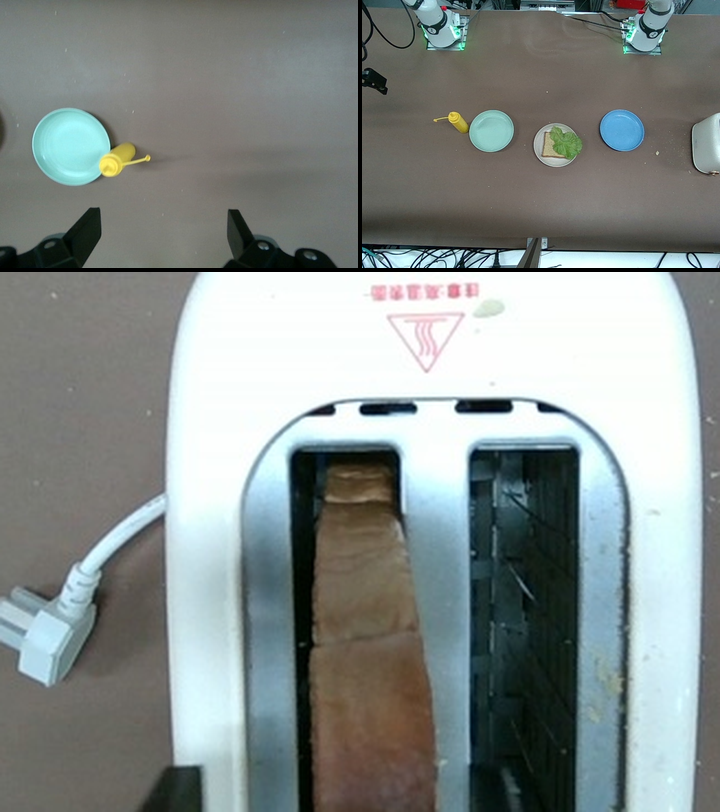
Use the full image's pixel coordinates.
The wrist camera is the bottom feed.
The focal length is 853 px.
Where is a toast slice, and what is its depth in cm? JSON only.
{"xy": [373, 723], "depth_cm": 13.1}
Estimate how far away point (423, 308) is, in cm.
19.0
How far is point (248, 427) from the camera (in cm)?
19.2
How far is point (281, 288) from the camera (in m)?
0.190
